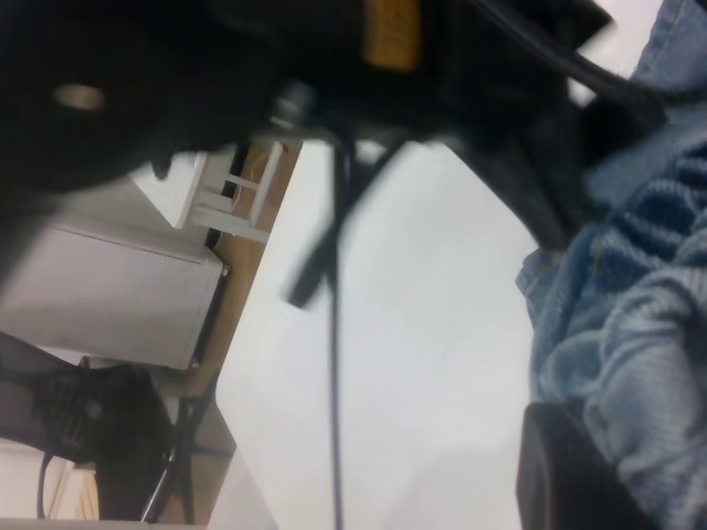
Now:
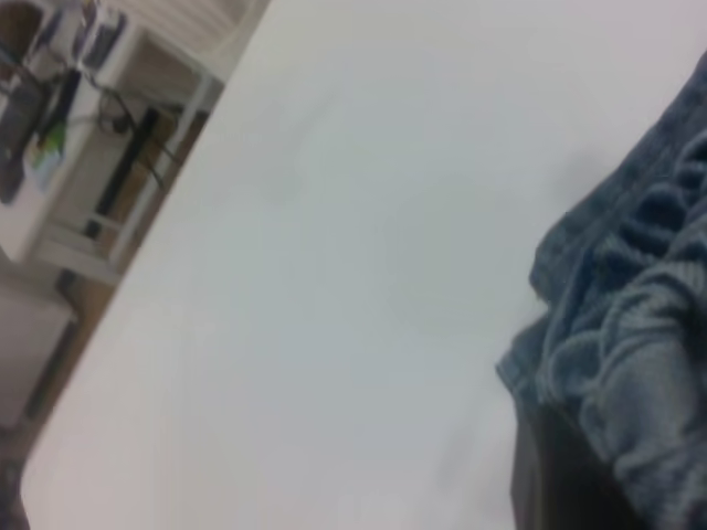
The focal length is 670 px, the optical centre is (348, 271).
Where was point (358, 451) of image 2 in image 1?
[438, 340]
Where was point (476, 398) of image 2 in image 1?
[509, 297]
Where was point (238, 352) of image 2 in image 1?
[355, 283]
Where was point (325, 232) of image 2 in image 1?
[408, 190]
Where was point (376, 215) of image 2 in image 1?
[442, 175]
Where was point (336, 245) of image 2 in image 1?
[417, 199]
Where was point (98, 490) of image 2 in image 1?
[271, 389]
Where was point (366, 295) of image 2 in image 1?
[438, 234]
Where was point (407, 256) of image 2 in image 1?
[464, 204]
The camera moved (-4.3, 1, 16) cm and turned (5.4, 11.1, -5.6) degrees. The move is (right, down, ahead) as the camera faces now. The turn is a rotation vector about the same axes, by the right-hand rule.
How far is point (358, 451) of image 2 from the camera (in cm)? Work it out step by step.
In image 1: (438, 340)
Lens distortion: small
With the camera's turn undone = (438, 340) rotated by (-5.4, -11.1, 5.6) degrees = (298, 406)
Disparity in x = 298 − 358 = -60 px
Pixels from centre = 298 − 348 = -50 px
Depth = (focal length × move right − pixels from centre × move ahead) ÷ disparity = (670 × (-4.3) − (-50) × 16) ÷ (-60) = (-2881 − (-800)) ÷ (-60) = -2081 ÷ (-60) = 34.7 cm
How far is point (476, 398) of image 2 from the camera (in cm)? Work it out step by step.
In image 1: (509, 297)
Lens distortion: small
With the camera's turn undone = (509, 297) rotated by (-5.4, -11.1, 5.6) degrees = (371, 368)
Disparity in x = 371 − 476 = -105 px
Pixels from centre = 371 − 348 = 23 px
Depth = (focal length × move right − pixels from centre × move ahead) ÷ disparity = (670 × (-4.3) − 23 × 16) ÷ (-105) = (-2881 − 368) ÷ (-105) = -3249 ÷ (-105) = 30.9 cm
